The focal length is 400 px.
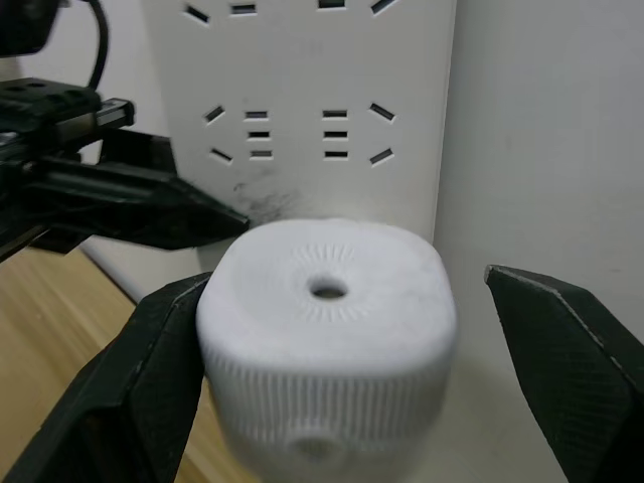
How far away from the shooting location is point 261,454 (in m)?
0.074

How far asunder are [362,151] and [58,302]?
0.481m

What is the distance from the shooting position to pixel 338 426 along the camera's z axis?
69 mm

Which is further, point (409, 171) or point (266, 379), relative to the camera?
point (409, 171)

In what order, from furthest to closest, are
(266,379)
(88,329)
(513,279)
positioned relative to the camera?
(88,329), (513,279), (266,379)

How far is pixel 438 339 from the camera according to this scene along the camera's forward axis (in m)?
0.070

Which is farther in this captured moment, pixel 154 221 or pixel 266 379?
pixel 154 221

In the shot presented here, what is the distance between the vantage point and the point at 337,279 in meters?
0.088

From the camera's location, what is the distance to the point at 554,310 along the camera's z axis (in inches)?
2.89

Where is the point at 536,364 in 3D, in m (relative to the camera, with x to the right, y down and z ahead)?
(0.044, 0.026, 0.080)

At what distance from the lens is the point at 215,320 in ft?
0.245

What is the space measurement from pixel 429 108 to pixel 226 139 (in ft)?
0.203

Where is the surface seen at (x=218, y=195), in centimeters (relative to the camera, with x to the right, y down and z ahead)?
(-3.6, -1.5, 13.1)

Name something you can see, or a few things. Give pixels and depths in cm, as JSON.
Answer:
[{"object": "heater", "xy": [328, 322], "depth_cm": 7.5}]

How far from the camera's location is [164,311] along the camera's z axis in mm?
74

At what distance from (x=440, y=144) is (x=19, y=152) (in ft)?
0.416

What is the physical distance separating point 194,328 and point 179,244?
5.2cm

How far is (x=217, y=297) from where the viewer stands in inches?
3.12
